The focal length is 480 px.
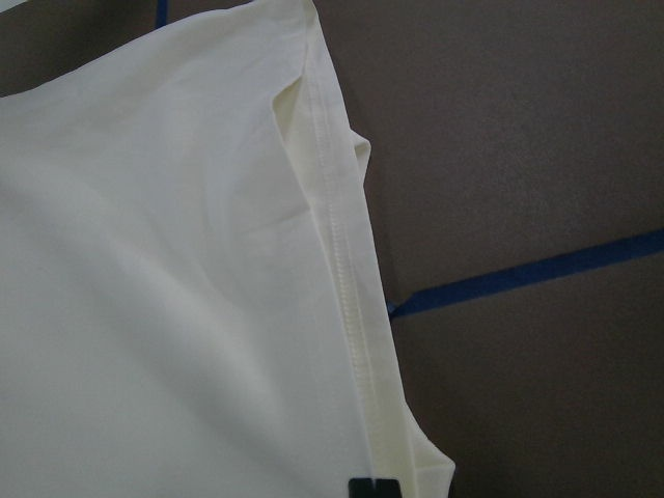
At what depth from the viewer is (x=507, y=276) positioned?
0.214 m

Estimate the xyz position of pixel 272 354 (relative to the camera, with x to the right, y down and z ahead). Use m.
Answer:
(-0.028, 0.048, 0.217)

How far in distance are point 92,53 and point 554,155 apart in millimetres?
363

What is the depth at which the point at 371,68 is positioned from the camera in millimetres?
296

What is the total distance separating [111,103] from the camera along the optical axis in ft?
1.127

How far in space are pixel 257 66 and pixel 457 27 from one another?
129mm

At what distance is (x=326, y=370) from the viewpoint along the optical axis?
0.205 metres

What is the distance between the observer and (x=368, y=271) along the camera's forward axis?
0.230 meters

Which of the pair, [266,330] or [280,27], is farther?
[280,27]

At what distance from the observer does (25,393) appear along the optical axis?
9.73 inches

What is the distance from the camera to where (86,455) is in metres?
0.221

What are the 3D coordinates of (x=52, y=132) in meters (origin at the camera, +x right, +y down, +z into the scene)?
(-0.202, -0.083, 0.344)

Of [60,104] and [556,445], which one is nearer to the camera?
[556,445]

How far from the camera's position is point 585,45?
0.854 feet

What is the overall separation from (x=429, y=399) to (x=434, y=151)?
128 mm

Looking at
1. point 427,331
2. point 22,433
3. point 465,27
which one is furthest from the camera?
point 465,27

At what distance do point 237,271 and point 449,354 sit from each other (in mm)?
115

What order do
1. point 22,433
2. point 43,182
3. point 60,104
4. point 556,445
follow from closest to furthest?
point 556,445
point 22,433
point 43,182
point 60,104

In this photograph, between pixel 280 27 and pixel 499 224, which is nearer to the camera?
pixel 499 224

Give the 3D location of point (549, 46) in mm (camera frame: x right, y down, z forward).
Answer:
(120, -112, 267)

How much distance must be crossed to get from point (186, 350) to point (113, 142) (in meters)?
0.175

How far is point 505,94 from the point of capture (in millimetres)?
260

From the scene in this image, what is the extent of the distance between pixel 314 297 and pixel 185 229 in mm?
97
